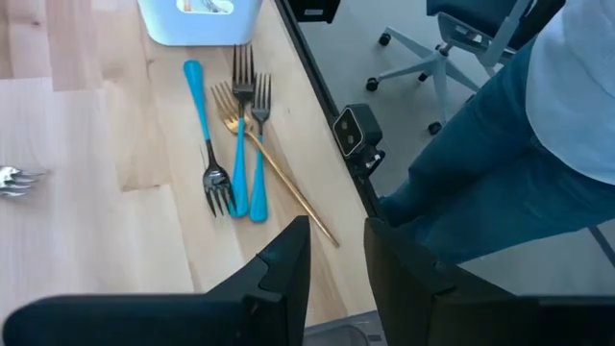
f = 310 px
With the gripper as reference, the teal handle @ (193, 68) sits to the left.
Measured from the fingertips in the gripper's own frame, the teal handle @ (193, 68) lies 146 millimetres left, 50 millimetres up and 284 millimetres forward.
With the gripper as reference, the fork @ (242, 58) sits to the left.
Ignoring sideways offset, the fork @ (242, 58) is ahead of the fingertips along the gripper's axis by 319 millimetres.
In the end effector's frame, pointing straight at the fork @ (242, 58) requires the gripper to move up.
